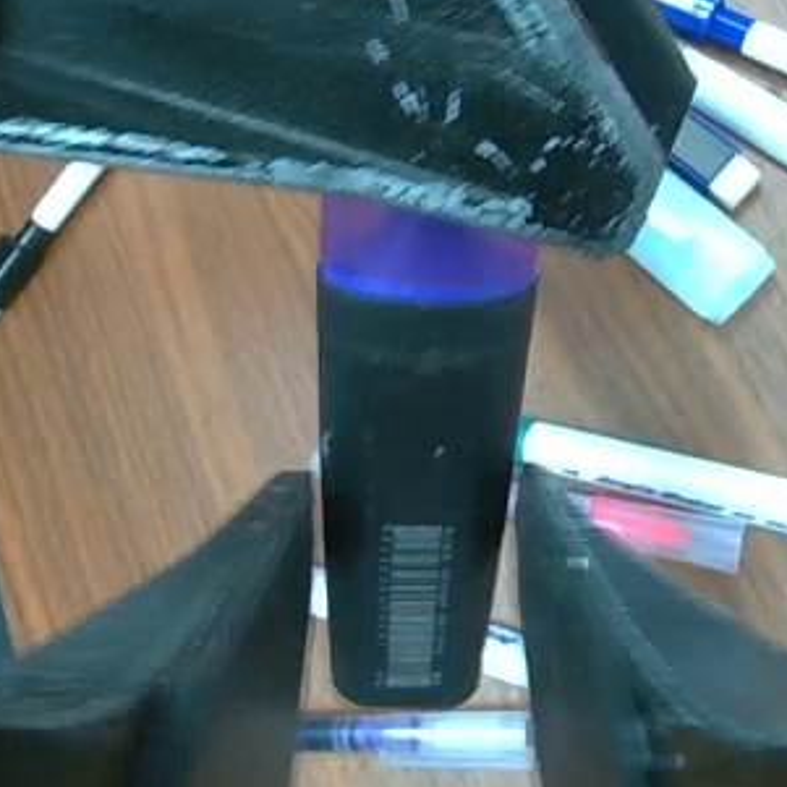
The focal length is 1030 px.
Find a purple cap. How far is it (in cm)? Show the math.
Location: (380, 249)
Opposite edges: (322, 238), (532, 280)
Apparent size = √((532 − 322)² + (280 − 238)²) = 214 px
Actual size ≈ 2.5 cm
Depth = focal length × actual size ÷ apparent size = 1030 × 2.5 ÷ 214 = 12.0 cm
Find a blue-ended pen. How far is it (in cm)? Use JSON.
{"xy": [694, 6], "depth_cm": 27.0}
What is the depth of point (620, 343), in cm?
27.9
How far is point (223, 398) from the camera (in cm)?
31.7
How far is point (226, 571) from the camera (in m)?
0.102
